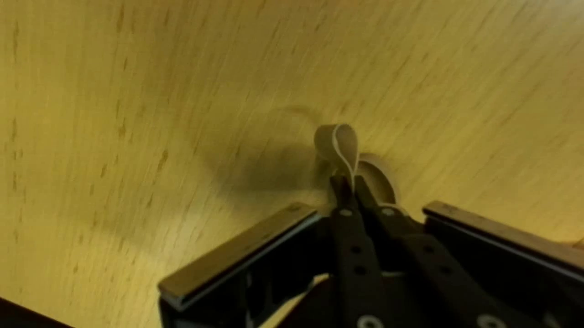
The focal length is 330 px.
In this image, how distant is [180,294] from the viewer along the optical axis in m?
0.084

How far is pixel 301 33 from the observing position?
16.8 cm

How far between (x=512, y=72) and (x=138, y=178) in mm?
230

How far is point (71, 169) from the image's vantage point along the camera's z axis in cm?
23.9

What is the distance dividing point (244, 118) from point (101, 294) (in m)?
0.236

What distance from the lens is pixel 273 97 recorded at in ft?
0.612

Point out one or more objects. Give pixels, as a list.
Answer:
- tan rubber band [324,139]

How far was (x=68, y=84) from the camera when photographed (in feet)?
0.676

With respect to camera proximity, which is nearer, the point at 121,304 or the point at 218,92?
the point at 218,92

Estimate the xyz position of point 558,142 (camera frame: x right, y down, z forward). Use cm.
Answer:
(13.6, -1.1, 17.1)

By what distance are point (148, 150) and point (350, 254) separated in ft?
0.559

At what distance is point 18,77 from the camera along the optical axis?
8.28 inches

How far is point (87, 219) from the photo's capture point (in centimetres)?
26.2

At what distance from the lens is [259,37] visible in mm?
172

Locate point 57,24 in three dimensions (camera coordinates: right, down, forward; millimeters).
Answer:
(-132, -79, 189)

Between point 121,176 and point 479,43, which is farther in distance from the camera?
point 121,176

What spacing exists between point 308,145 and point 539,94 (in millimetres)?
118

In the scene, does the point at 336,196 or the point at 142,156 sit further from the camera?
the point at 142,156
